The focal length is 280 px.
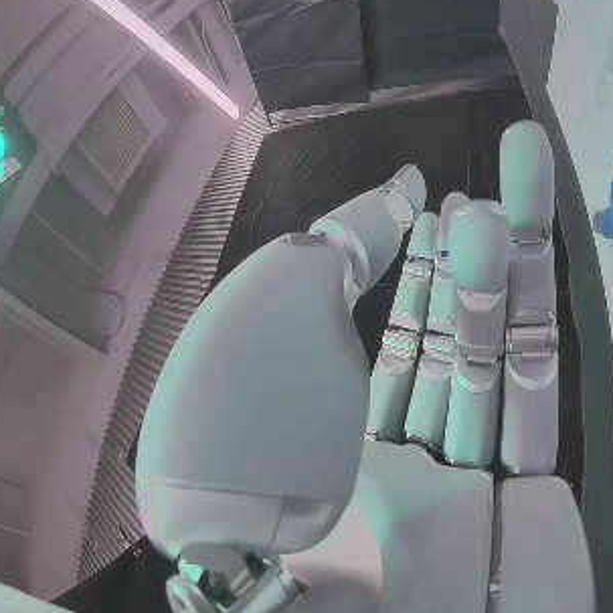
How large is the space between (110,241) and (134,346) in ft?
2.361

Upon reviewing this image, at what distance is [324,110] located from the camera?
1351mm

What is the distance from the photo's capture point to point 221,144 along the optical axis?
1.843 metres

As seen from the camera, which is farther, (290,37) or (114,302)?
(114,302)

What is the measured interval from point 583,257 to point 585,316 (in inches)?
2.12

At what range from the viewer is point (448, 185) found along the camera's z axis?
82.0 centimetres

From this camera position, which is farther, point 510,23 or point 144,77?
point 144,77

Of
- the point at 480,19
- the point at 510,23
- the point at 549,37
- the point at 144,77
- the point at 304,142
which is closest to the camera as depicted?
the point at 549,37

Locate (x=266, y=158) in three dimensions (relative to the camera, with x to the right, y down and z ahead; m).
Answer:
(-0.238, -0.650, 1.434)

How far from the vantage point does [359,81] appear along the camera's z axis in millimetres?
1079

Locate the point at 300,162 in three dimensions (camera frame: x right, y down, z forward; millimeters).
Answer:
(-40, -559, 1268)

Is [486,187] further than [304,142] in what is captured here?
No

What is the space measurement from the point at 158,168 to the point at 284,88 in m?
1.244

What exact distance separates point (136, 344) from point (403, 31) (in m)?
1.880

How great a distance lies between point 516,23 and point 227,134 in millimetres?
1928

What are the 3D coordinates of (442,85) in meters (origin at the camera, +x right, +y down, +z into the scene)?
(0.596, -0.807, 0.979)

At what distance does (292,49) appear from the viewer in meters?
1.020

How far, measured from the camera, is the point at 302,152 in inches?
50.89

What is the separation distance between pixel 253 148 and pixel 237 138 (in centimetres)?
28.9

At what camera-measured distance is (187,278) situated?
1428 millimetres

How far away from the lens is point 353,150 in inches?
44.13

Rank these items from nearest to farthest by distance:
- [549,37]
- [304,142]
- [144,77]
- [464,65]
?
1. [549,37]
2. [464,65]
3. [304,142]
4. [144,77]

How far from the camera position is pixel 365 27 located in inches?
34.38
